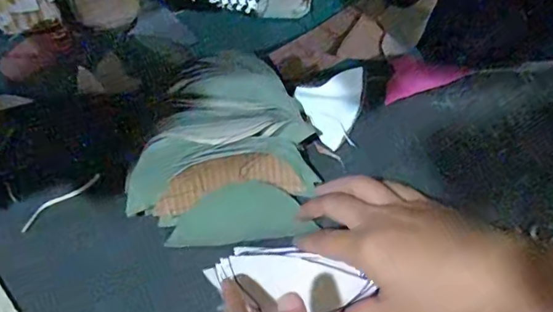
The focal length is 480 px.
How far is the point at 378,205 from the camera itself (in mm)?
292

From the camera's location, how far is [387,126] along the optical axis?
0.414 meters

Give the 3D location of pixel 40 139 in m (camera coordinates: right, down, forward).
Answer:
(-0.209, -0.015, 0.428)

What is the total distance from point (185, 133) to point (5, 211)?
0.169 metres

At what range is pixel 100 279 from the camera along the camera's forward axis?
357 mm

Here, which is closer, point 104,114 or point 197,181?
point 197,181

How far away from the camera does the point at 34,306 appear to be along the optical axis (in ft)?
1.126

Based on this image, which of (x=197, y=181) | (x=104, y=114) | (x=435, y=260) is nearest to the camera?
(x=435, y=260)

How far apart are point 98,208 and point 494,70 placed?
1.179 feet

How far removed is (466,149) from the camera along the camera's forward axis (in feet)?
1.308

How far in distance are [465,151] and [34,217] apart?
1.151ft

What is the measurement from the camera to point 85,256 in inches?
14.46

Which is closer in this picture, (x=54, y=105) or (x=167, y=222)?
(x=167, y=222)

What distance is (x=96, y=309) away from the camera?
34.4cm

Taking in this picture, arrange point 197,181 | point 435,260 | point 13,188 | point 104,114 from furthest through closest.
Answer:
1. point 104,114
2. point 13,188
3. point 197,181
4. point 435,260

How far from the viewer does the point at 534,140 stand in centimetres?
38.8

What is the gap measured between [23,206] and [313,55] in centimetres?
29.4

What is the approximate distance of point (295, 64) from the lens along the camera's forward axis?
47.7cm

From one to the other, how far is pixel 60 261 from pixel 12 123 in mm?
150

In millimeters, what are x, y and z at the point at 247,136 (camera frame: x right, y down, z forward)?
(-21, -14, 345)

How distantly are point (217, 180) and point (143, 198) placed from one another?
0.192ft

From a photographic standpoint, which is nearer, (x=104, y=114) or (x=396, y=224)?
(x=396, y=224)

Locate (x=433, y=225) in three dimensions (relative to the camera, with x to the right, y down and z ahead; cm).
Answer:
(8.3, 3.7, 25.6)
